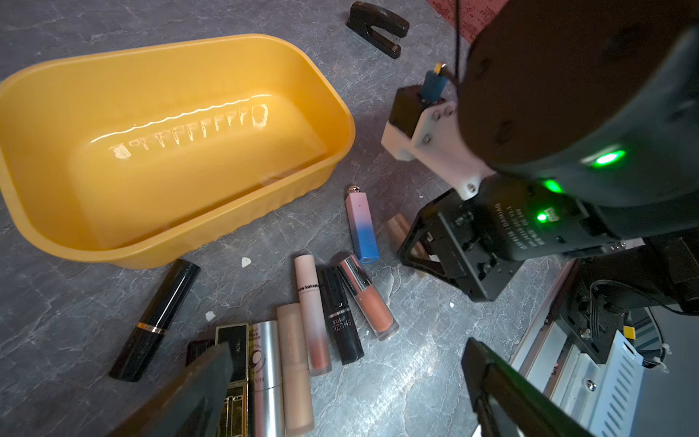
Prompt: i need the depth for the veined grey counter at x=397, y=378
I need it in mm. Leave out the unit.
Response: 223

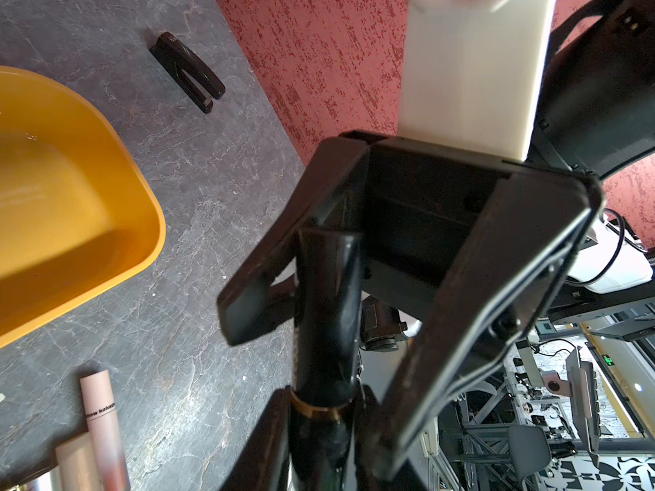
Prompt: i need the depth for pixel x=1, y=368
I need it in mm. Leave out the unit.
Response: 194

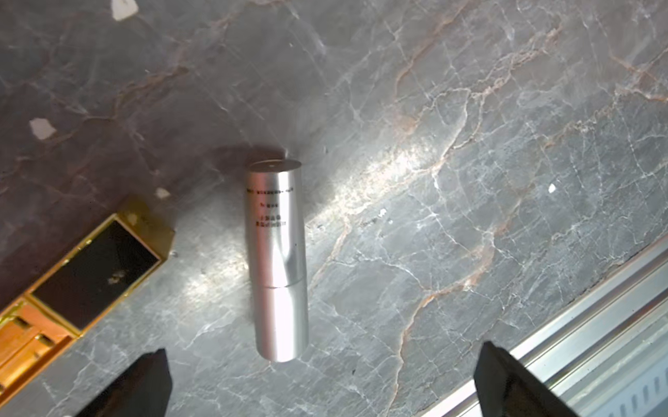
Prompt: i need the depth for the veined grey stone-look table at x=475, y=79
I need it in mm. Leave out the unit.
Response: 162

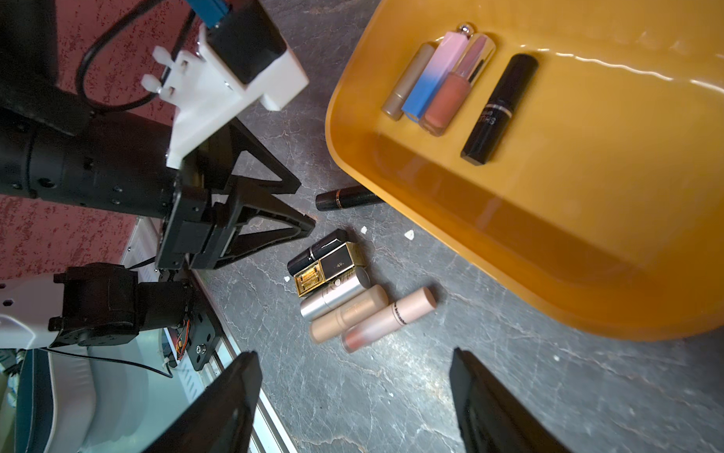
Prompt: i need the depth for pixel x=360, y=196
I need it in mm. Leave out the unit.
Response: 255

